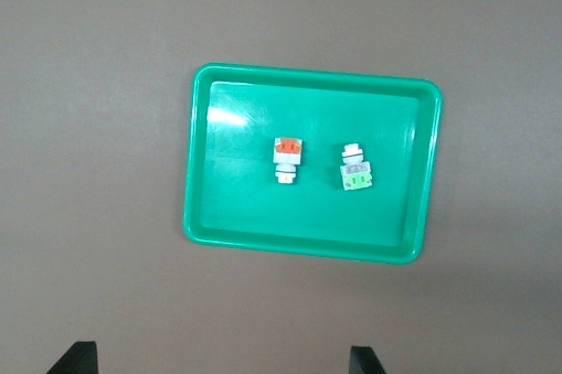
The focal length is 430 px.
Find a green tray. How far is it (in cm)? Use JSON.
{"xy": [245, 105], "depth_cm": 60.6}
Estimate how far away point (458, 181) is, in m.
0.602
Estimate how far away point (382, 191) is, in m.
0.610
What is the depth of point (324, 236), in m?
0.625
